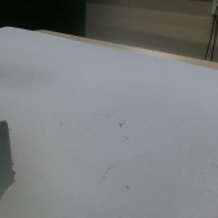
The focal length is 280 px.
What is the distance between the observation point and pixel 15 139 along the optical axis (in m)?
0.251

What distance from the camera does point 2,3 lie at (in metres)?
1.055

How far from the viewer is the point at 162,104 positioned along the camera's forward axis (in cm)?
31.9

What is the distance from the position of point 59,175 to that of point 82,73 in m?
0.216

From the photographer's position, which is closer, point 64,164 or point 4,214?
point 4,214

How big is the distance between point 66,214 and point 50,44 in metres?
0.424

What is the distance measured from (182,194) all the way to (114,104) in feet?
0.482

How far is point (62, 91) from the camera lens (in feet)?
1.132

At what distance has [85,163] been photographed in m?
0.222

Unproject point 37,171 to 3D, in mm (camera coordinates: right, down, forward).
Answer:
(-54, 48, 213)

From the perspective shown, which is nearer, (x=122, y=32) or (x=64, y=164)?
(x=64, y=164)

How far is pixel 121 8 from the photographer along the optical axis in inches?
63.39

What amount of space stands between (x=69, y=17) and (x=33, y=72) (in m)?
1.103

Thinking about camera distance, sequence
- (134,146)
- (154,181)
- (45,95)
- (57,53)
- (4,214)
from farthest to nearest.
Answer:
1. (57,53)
2. (45,95)
3. (134,146)
4. (154,181)
5. (4,214)

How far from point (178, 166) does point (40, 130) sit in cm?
13.1

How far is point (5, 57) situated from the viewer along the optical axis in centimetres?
46.8

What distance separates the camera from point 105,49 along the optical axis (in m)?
0.513

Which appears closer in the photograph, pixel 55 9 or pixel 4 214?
pixel 4 214

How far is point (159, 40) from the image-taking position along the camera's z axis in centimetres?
157.9

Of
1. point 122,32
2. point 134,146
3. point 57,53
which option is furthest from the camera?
point 122,32

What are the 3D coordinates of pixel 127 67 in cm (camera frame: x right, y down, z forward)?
(2.9, -6.4, 43.0)

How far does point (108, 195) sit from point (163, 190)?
0.039 metres

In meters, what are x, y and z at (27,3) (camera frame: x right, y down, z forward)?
(-0.337, -0.439, 1.166)
